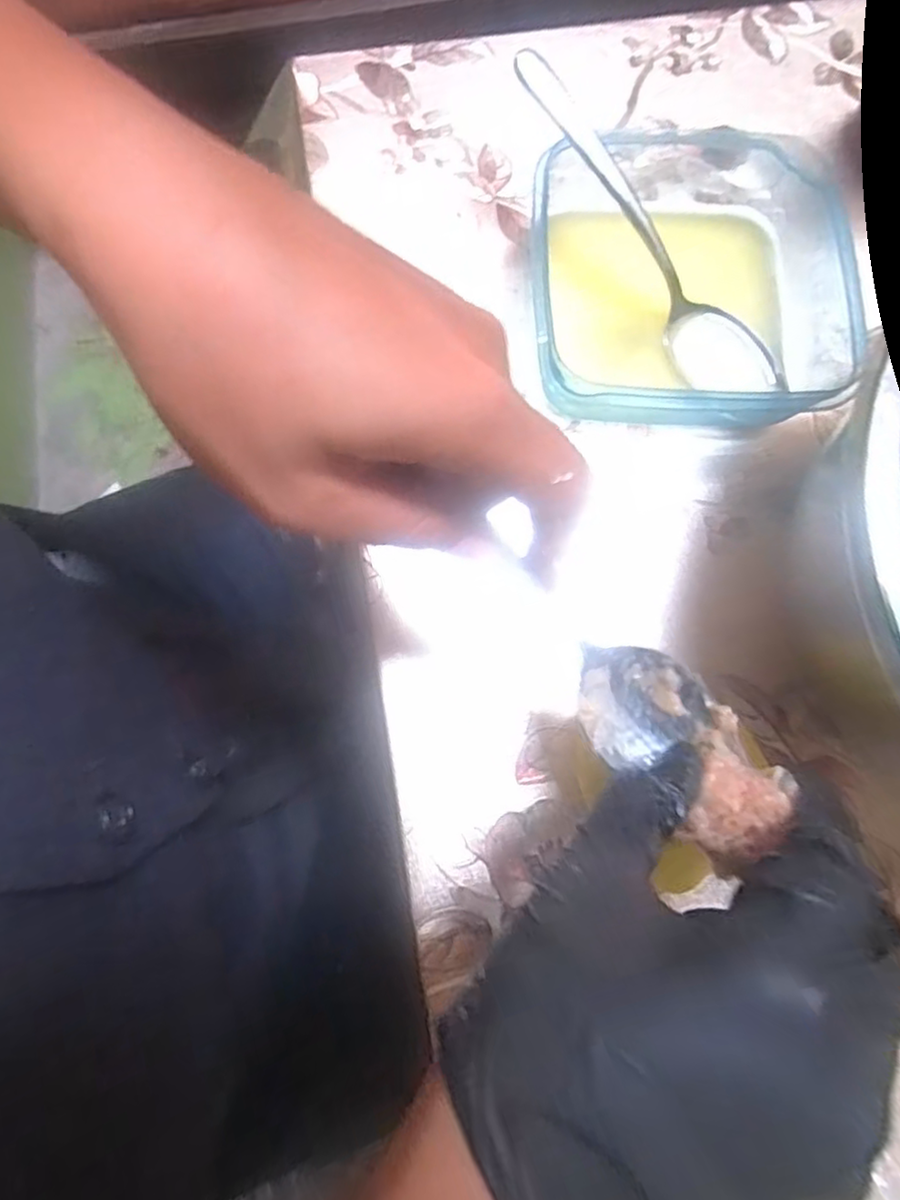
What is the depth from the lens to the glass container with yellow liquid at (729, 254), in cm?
30.2
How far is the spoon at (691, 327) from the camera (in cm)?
30.1
